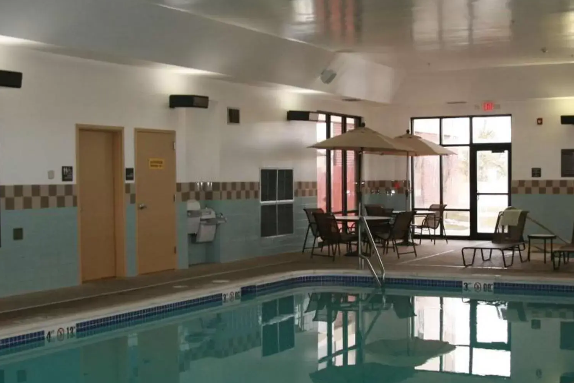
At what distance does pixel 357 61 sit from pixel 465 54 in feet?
5.87

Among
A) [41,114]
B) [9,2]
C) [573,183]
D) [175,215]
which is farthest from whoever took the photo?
[573,183]

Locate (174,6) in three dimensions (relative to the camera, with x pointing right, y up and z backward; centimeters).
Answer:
(-119, 196, -945)

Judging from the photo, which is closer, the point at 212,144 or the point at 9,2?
the point at 9,2

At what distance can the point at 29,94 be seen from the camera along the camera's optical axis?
9374 mm

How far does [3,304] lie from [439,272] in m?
5.32

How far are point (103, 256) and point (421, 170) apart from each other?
8.20 metres

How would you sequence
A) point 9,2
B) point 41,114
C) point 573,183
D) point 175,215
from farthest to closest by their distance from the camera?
point 573,183 → point 175,215 → point 41,114 → point 9,2

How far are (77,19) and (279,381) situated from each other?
4311mm

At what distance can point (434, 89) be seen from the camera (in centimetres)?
1585

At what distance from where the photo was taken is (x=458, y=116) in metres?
16.3

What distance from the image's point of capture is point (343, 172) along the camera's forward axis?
16.0 meters

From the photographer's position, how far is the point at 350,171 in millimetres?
16272

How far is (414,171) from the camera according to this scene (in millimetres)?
17154

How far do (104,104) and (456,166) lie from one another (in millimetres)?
8242

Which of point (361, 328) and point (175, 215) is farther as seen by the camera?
point (175, 215)

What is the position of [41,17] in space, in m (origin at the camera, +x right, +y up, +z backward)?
(-2.31, 1.64, -8.44)

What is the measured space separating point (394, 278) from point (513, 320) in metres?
2.36

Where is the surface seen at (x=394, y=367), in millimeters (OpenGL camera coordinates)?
(869, -1412, -7016)

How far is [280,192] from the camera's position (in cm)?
1377

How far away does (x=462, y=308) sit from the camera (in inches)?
381

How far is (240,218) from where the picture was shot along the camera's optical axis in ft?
41.7

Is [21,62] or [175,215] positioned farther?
[175,215]
